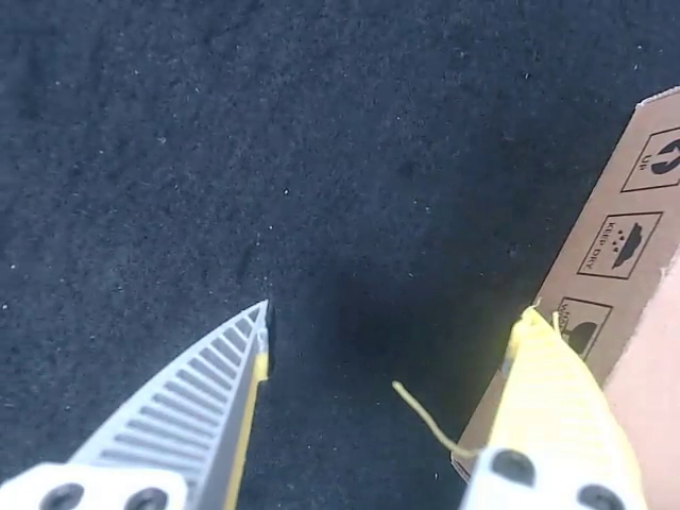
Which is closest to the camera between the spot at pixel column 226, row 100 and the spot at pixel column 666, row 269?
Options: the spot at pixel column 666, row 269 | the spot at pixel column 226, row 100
the spot at pixel column 666, row 269

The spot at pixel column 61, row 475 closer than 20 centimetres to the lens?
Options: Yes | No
Yes

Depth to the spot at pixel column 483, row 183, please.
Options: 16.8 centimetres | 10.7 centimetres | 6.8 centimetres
16.8 centimetres

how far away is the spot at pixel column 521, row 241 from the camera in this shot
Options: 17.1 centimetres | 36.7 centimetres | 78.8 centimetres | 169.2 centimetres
17.1 centimetres

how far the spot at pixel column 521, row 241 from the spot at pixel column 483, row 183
2.5 centimetres.

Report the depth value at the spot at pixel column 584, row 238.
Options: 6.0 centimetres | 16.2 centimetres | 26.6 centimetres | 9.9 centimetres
16.2 centimetres

